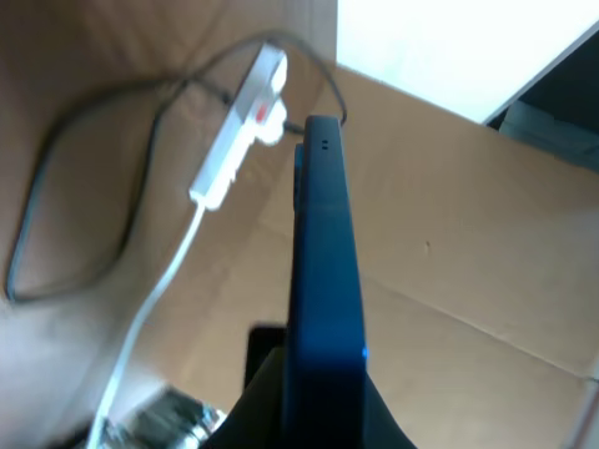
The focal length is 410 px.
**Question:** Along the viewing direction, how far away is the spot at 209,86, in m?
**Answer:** That's 0.417 metres.

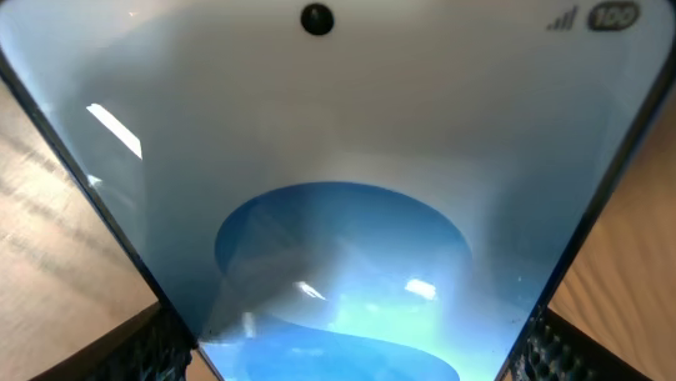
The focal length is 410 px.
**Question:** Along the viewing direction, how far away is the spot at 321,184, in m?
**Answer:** That's 0.065 metres.

